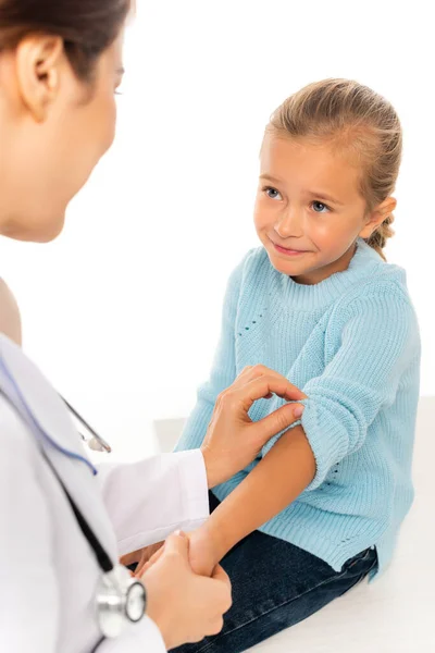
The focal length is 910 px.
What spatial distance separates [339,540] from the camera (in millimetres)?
1422

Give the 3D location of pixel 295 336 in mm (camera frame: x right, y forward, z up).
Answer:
(131, 1537, -17)

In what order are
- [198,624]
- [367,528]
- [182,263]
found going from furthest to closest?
[182,263]
[367,528]
[198,624]

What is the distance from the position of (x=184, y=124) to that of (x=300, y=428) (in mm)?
2355

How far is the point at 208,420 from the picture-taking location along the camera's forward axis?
5.49 feet

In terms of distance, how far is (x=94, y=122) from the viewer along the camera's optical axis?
837mm

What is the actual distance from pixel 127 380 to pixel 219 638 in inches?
57.4

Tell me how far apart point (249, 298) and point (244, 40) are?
7.02 feet

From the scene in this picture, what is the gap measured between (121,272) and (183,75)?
0.83 m

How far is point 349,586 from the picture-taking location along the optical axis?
4.76 ft

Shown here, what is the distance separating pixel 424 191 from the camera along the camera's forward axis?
363 centimetres

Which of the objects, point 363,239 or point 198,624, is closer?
point 198,624

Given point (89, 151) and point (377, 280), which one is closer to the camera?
point (89, 151)

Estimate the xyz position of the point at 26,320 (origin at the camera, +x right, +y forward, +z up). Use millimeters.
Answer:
(-640, 3051, 20)

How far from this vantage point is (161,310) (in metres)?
3.12

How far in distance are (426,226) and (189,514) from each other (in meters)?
2.51

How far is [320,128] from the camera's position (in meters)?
1.39

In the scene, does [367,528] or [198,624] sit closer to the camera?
[198,624]

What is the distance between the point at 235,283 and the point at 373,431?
15.0 inches

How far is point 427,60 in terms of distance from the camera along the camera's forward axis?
11.8ft

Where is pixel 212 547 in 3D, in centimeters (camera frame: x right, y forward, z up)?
(-1, 123, -30)

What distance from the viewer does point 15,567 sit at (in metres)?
0.74

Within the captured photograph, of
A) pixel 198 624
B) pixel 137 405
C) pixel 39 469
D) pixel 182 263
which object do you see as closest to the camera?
pixel 39 469
